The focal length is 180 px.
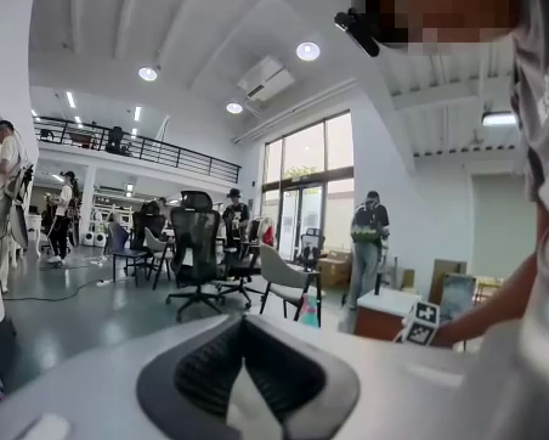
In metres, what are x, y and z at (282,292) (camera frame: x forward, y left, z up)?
(1.391, -0.073, -0.568)

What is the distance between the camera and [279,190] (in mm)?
6158

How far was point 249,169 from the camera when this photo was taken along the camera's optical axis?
6992mm

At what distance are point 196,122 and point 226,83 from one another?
1.848 m

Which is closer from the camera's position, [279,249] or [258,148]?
[279,249]

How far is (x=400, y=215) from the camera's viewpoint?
3473 millimetres

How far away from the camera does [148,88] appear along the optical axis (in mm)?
4506

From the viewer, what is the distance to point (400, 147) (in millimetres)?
2614

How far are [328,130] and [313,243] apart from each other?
3.401 metres

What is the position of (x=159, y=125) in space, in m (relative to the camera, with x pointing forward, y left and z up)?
(6.045, 4.541, 3.956)

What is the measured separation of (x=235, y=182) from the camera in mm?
7260

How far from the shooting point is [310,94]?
15.414 ft

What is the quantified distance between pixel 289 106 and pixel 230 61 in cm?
227.9

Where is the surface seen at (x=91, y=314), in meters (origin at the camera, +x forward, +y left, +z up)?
(0.988, 1.552, -0.842)

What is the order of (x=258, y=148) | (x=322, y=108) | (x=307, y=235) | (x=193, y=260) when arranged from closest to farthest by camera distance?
(x=193, y=260)
(x=307, y=235)
(x=322, y=108)
(x=258, y=148)

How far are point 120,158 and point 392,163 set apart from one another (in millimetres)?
6916

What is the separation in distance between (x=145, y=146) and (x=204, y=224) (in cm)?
567.0

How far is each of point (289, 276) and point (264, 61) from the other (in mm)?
5092

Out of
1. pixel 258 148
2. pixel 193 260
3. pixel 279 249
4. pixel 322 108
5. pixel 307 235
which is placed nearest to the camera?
pixel 193 260

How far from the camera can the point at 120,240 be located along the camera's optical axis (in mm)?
1981

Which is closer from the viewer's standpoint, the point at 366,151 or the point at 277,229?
the point at 366,151

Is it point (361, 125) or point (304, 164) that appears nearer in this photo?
point (361, 125)

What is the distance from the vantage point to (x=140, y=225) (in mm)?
2230
